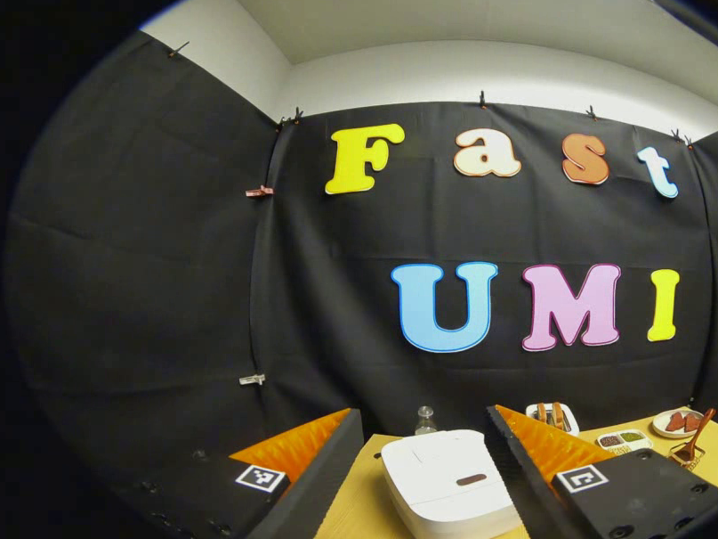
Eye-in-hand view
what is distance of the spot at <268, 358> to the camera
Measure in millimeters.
912

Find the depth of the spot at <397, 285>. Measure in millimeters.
856

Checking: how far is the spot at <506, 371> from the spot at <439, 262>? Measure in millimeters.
443

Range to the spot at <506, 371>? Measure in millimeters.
731

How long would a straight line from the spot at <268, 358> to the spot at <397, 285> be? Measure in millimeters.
529

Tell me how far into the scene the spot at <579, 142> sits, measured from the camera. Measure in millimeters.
710

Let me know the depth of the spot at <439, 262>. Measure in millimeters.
829

